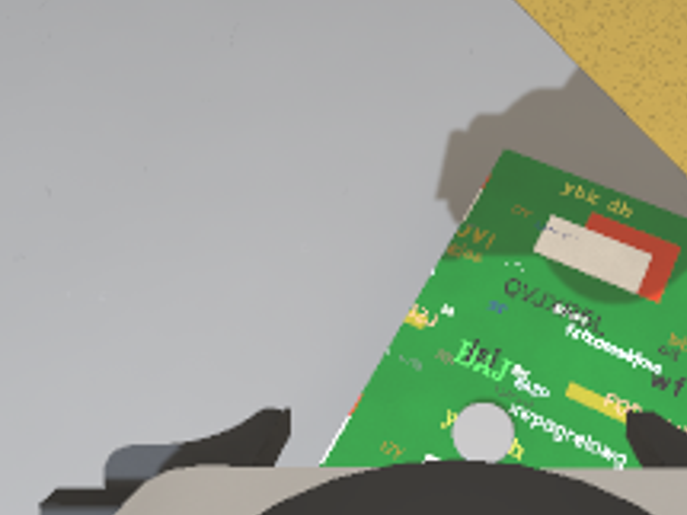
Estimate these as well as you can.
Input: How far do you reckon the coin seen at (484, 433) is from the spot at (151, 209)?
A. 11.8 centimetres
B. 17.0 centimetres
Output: B
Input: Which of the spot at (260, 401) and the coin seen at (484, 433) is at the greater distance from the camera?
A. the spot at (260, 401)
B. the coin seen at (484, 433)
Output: A
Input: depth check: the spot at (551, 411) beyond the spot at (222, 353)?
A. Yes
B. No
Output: B
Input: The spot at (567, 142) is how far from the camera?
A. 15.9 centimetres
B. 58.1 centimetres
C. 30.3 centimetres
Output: C
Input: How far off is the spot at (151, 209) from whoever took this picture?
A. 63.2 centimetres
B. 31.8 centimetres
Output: B
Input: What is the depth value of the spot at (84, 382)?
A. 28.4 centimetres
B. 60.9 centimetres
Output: A
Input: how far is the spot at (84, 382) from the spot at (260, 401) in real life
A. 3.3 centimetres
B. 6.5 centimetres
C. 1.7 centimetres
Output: B
